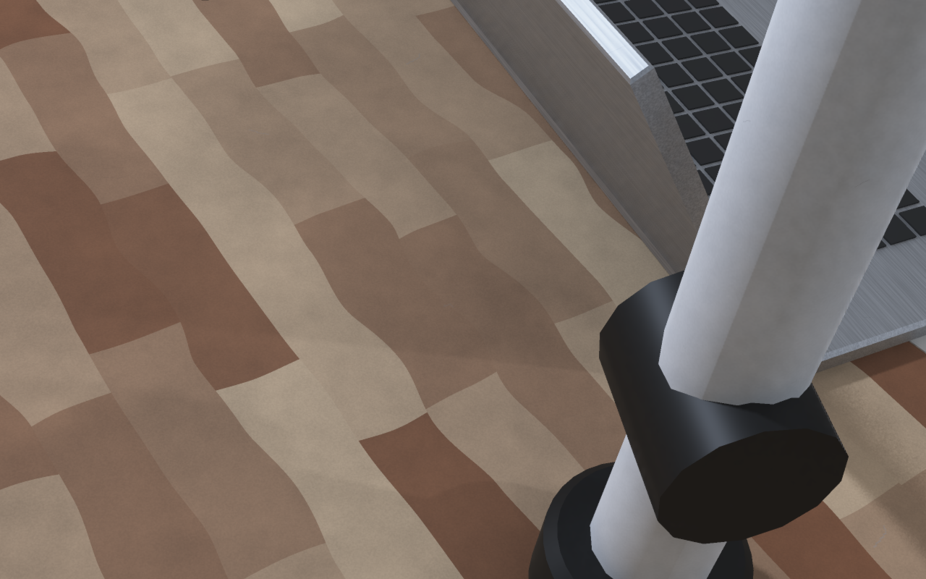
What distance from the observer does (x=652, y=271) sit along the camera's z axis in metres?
0.570

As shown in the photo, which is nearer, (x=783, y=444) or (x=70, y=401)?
(x=783, y=444)

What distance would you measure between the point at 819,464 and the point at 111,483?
0.808 ft

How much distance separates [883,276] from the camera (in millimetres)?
572

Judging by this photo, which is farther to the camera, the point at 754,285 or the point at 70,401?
the point at 70,401

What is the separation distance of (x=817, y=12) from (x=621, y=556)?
20.4cm

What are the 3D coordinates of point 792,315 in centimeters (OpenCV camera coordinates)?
(8.2, 0.6, 31.3)

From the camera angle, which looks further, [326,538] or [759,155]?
[326,538]

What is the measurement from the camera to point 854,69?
26.1 cm

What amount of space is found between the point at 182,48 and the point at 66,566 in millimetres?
295

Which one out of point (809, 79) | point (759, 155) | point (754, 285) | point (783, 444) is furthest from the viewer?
point (783, 444)

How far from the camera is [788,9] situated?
26.9cm

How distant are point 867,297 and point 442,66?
0.793 feet

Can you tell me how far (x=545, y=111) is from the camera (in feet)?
2.060

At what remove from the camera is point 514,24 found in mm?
506

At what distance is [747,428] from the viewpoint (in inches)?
13.15

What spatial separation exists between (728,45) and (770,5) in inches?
2.25

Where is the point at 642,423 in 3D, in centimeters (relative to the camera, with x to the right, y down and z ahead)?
(5.1, 3.8, 35.8)

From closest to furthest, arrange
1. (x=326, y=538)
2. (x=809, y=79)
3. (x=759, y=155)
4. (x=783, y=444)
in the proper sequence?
(x=809, y=79), (x=759, y=155), (x=783, y=444), (x=326, y=538)

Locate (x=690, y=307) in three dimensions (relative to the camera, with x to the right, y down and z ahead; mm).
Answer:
(60, 5, 333)

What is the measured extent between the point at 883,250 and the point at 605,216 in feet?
0.422

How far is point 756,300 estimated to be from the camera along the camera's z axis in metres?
0.313

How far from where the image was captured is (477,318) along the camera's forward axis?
53.3 cm
